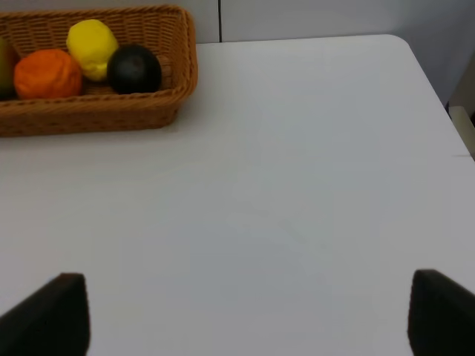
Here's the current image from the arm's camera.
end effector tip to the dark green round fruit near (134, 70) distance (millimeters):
438
